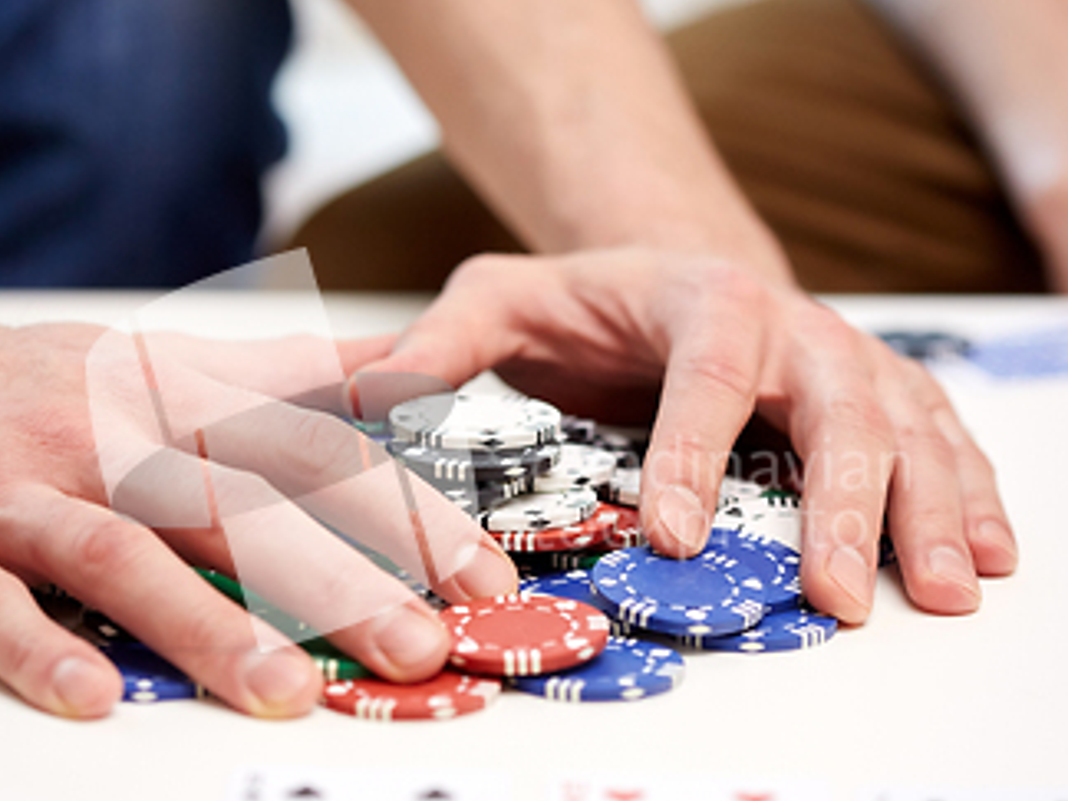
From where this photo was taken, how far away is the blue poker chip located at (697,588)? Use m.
~0.492 m

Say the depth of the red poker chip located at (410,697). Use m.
~0.459 m

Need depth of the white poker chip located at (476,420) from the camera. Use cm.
~53.2 cm

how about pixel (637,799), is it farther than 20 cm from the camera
yes

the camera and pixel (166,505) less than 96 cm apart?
yes

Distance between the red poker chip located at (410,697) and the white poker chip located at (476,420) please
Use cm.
~9.5 cm

